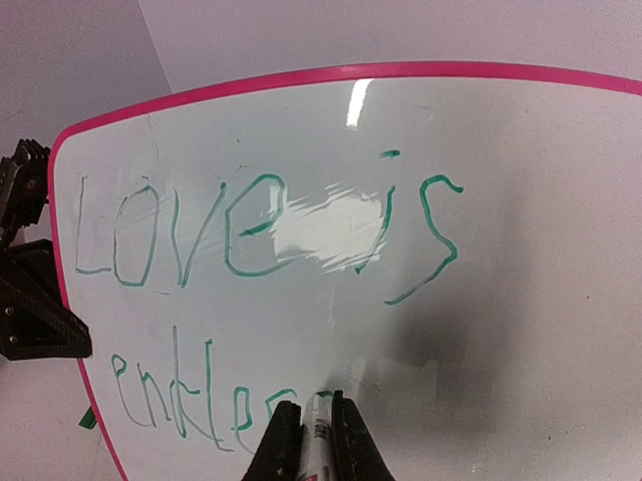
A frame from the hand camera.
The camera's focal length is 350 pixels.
Pick the farther one: the spot at 74,193 or the spot at 353,396.
The spot at 74,193 lies farther out.
how far away is the spot at 518,409 from the camera in this shot
The camera is 11.2 centimeters from the spot at 518,409.
depth from camera for the spot at 400,198
Depth: 11.3 centimeters.
Let me know the depth of the spot at 155,213.
The depth is 14.0 centimeters.
Check which of the spot at 606,304 and the spot at 228,375 is farther from the camera.
The spot at 228,375 lies farther out.
How far do you reckon the spot at 74,193 is from the spot at 518,409?
Straight line: 23.5 centimeters.
